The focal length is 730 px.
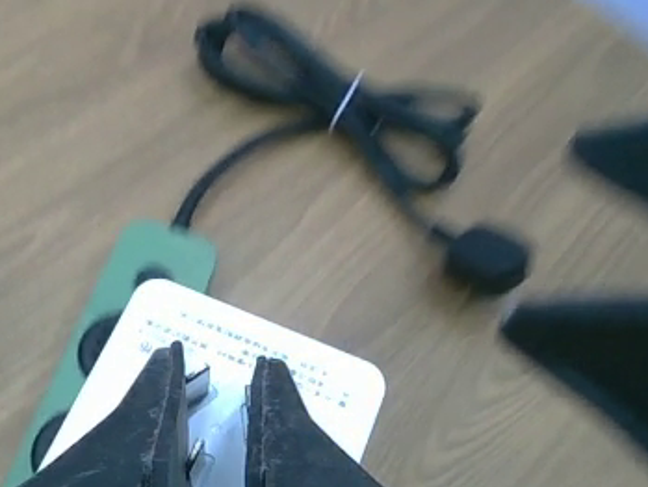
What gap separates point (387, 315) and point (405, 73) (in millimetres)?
175

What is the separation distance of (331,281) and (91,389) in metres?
0.233

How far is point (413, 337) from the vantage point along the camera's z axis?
367 mm

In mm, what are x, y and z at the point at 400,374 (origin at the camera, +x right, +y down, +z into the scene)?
(36, 64, 353)

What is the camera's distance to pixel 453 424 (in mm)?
347

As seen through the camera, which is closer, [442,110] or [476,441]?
[476,441]

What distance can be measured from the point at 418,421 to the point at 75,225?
191 mm

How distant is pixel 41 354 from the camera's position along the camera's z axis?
311 mm

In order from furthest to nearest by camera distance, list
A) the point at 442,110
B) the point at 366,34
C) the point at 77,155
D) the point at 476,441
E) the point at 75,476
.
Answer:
the point at 366,34, the point at 442,110, the point at 77,155, the point at 476,441, the point at 75,476

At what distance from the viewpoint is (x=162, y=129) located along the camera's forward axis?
0.396 metres

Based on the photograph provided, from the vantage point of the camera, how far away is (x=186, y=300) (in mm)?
157

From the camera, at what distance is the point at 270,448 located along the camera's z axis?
0.300 ft

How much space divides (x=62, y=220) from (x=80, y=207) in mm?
12

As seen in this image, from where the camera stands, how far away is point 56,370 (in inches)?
11.12

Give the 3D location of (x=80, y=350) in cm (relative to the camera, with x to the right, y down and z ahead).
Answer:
(-9.9, 4.4, 28.7)

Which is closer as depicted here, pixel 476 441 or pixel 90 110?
pixel 476 441

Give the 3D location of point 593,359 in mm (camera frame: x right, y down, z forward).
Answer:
(55, 24, 153)

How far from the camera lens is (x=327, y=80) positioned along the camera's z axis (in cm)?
40.8

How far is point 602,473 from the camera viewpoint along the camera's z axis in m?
0.354

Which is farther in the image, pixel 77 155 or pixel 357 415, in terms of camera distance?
pixel 77 155

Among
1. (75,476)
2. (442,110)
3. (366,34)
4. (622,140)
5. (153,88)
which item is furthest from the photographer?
(366,34)

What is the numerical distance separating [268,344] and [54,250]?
0.220 meters

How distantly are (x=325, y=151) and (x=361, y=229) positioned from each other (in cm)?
5.4
